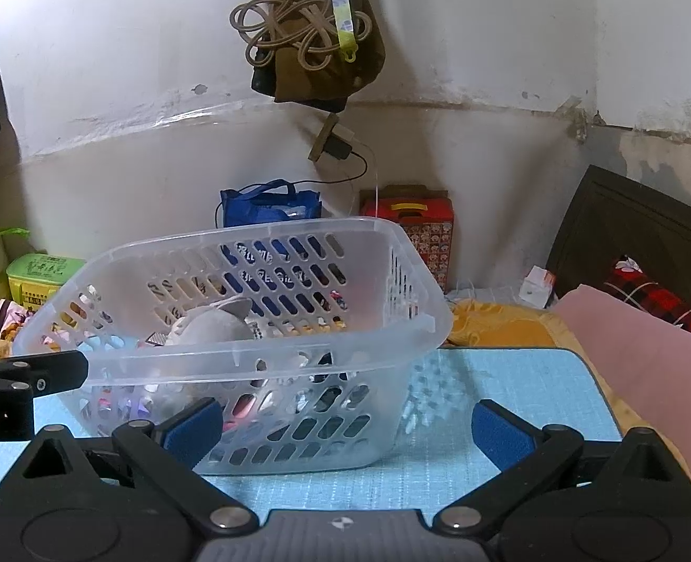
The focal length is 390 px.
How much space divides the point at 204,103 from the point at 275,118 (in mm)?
186

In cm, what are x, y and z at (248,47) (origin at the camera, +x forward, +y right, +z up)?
(66.8, -19.3, 47.1)

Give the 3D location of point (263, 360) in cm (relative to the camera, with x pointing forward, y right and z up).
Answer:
(17.1, -3.7, -3.5)

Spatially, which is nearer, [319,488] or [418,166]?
[319,488]

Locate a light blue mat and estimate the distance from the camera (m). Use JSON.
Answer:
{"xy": [446, 431], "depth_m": 0.269}

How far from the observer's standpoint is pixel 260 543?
0.047 m

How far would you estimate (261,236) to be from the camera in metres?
0.326

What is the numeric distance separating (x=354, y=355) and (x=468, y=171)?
38.44 inches

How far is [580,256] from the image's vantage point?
987 mm

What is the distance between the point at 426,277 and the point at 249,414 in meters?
0.128

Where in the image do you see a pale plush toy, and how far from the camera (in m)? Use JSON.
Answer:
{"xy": [211, 326], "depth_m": 0.215}

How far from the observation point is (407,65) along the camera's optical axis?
2.917ft

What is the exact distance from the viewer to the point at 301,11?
0.623 m

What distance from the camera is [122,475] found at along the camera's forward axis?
0.238ft

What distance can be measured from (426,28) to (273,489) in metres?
1.039

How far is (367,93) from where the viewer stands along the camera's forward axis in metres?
0.909

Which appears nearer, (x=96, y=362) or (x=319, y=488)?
(x=96, y=362)

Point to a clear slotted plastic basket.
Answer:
[420,319]

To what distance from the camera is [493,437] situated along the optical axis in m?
0.107

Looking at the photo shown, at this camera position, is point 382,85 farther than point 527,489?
Yes

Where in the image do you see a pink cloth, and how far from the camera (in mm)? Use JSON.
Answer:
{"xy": [668, 369], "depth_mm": 507}
